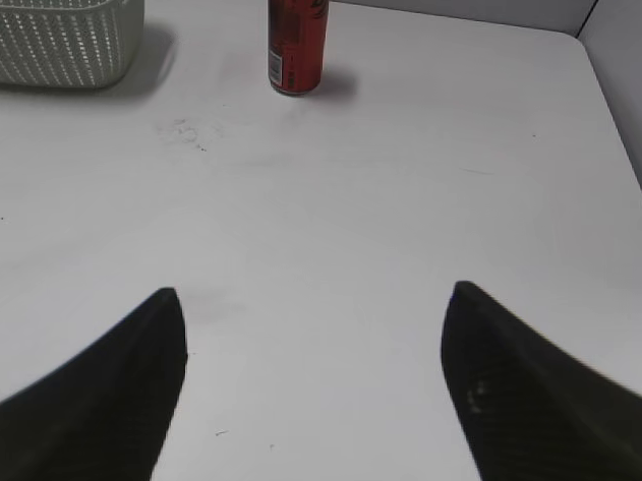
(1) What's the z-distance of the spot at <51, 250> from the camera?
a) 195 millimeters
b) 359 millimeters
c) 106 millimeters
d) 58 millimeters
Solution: b
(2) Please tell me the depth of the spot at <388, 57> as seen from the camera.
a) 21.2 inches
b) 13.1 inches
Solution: a
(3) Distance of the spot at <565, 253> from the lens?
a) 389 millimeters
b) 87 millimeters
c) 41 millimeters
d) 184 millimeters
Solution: a
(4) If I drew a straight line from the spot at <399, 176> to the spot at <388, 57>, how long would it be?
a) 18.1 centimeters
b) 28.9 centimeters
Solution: a
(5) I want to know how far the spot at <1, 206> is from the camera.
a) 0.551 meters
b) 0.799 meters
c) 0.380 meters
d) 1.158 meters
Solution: c
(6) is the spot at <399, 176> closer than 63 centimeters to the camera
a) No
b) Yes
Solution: b
